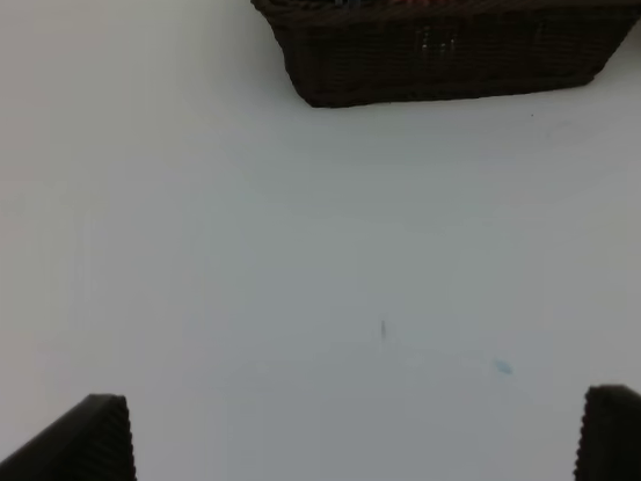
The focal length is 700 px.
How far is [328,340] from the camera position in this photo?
0.297m

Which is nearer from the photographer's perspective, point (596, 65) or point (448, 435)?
point (448, 435)

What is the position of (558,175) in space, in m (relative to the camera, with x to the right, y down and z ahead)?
(0.121, -0.033, 0.357)

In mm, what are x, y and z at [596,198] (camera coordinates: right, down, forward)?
(137, -21, 347)

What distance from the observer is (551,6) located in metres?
0.325

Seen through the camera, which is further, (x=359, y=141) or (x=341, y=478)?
(x=359, y=141)

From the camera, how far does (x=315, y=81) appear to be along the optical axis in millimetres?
364

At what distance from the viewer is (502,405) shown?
0.915 ft

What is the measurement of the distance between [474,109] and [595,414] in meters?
0.293

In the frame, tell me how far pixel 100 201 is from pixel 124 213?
1.5cm

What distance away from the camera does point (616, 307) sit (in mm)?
308

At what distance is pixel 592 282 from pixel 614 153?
8.7cm

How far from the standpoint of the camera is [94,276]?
317 millimetres

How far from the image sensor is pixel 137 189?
348 millimetres

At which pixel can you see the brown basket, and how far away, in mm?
[445,51], 350 mm

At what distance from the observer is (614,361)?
0.957 ft

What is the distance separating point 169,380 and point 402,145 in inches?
6.71
